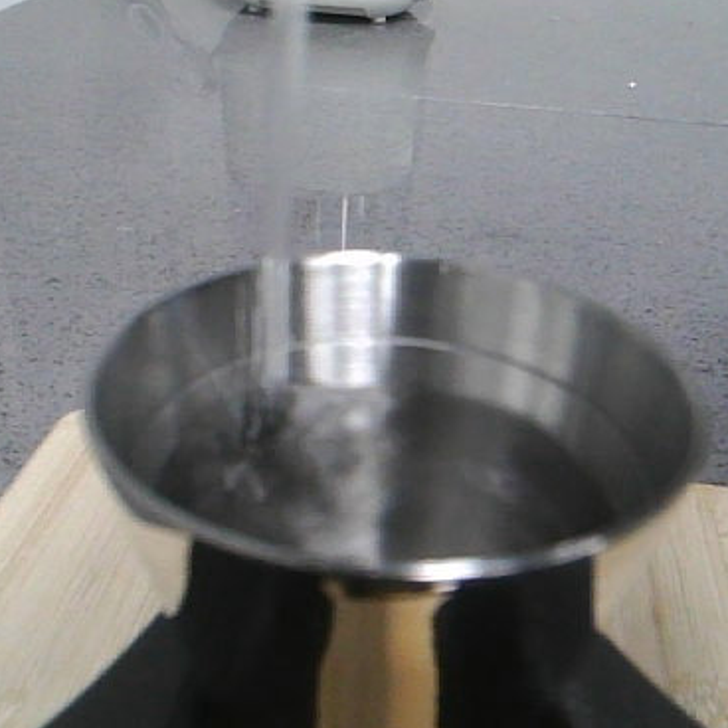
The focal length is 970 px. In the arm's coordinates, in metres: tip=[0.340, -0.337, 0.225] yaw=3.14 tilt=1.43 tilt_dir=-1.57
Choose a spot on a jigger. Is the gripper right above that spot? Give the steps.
Jigger: at (384, 454)
Where the gripper would land: (367, 607)
Offset right in the picture ≈ 0.001 m
Offset up in the picture ≈ -0.008 m (measured in the arm's xy plane; from this camera angle, the point appears above the landing spot)
Picture right, in the arm's axes = (cos(yaw), sin(yaw)) = (cos(3.14), sin(3.14)) = (-1.000, 0.002)
Picture up, in the arm's axes = (-sin(yaw), cos(yaw)) = (-0.002, -1.000)
Move = offset right × picture right + offset up × picture up = 0.001 × (-1.000, 0.002) + (-0.008) × (-0.002, -1.000) = (-0.001, 0.008) m
Goal = tip + move = (0.340, -0.337) + (-0.001, 0.008) = (0.339, -0.329) m
Length of the move = √((-0.001)² + 0.008²) = 0.008 m
Lined up (within 0.02 m)? 0.008 < 0.02, so yes
